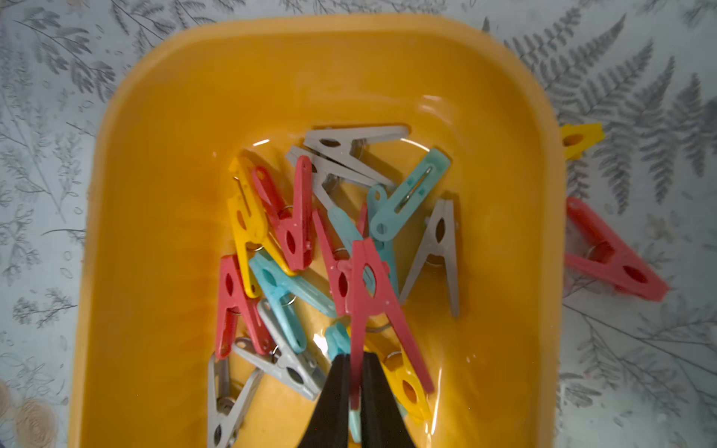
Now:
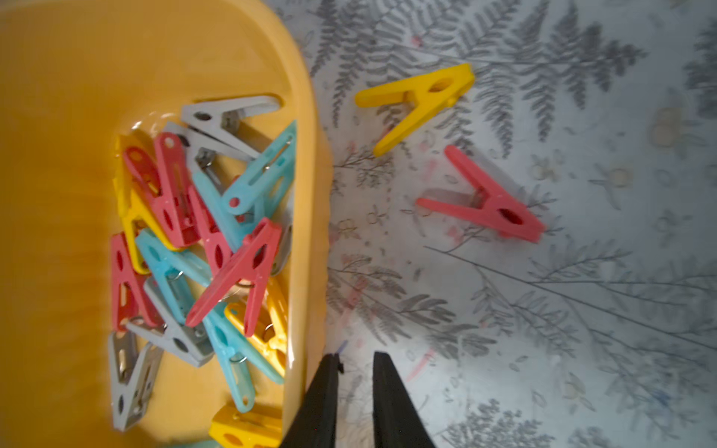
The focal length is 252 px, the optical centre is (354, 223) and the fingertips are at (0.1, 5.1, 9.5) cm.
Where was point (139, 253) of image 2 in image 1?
[252, 276]
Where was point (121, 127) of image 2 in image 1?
[235, 150]
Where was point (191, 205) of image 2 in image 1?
[314, 230]
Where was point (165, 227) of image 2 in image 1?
[286, 250]
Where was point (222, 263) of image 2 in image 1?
[346, 291]
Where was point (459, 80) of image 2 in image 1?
[590, 137]
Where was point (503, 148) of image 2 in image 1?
[619, 205]
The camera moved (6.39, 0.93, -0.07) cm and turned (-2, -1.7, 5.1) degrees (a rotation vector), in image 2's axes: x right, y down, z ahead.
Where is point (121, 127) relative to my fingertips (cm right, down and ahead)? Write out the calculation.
In image 1: (235, 150)
Lens distortion: small
Without the rotation = (235, 150) rotated by (2, 1.7, -5.1) degrees = (237, 152)
Shift in x = 237 − 121 = 116 px
Pixels from centre = 237 − 354 = -117 px
Depth = (focal length × move right − pixels from centre × move ahead) ÷ shift = (252 × 6.39 − (-117) × (-0.07)) ÷ 116 = (1610.28 − 8.19) ÷ 116 = 1602.09 ÷ 116 = 13.8 cm
Right of the camera ≈ -12.8 cm
Down from the camera ≈ -4.9 cm
From the fingertips = (right, down, depth) − fingertips = (-12.8, -4.9, 13.8) − (0.1, 5.1, 9.5) = (-12.9, -10.0, 4.3) cm
Would closing now pinch that exact spot? no
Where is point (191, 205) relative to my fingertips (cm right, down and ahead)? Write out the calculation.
In image 1: (314, 230)
Lens distortion: small
Without the rotation = (314, 230) rotated by (2, 1.7, -5.1) degrees = (322, 224)
Shift in x = 322 − 191 = 131 px
Pixels from centre = 322 − 354 = -32 px
Depth = (focal length × move right − pixels from centre × move ahead) ÷ shift = (252 × 6.39 − (-32) × (-0.07)) ÷ 131 = (1610.28 − 2.24) ÷ 131 = 1608.04 ÷ 131 = 12.3 cm
Right of the camera = (x − centre x) × depth ÷ focal length = (191 − 354) × 12.3 ÷ 252 = -8.0 cm
Down from the camera = (y − centre y) × depth ÷ focal length = (205 − 223) × 12.3 ÷ 252 = -0.9 cm
From the fingertips = (right, down, depth) − fingertips = (-8.0, -0.9, 12.3) − (0.1, 5.1, 9.5) = (-8.1, -6.0, 2.8) cm
Would closing now pinch that exact spot? no
